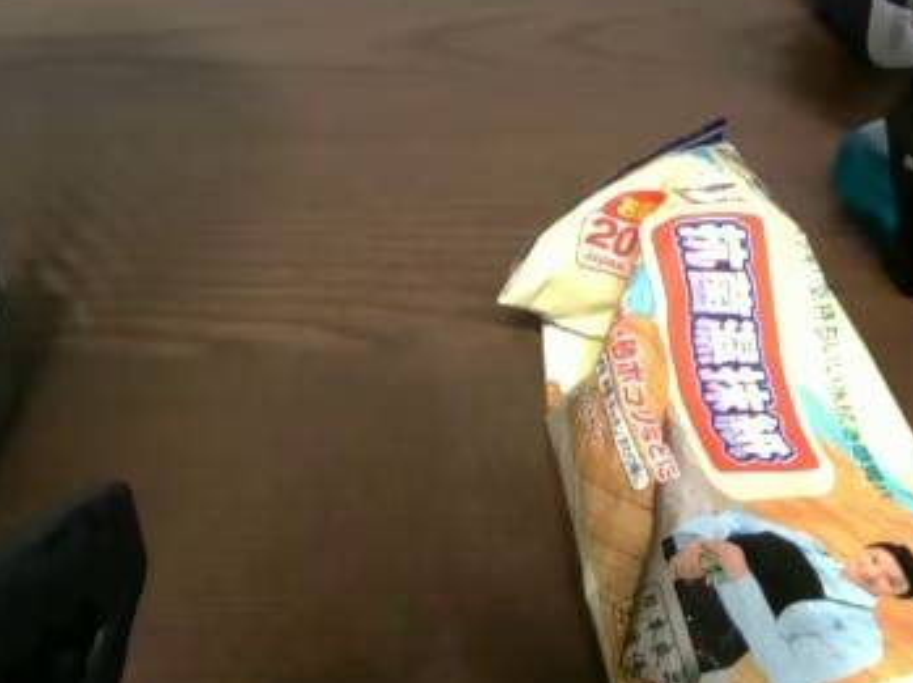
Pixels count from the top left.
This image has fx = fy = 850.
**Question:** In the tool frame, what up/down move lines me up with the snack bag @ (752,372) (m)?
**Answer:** Down 0.070 metres.

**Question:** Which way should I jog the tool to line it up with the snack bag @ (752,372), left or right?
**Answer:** Right.

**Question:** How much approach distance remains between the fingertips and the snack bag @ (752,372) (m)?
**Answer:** 0.128 metres.

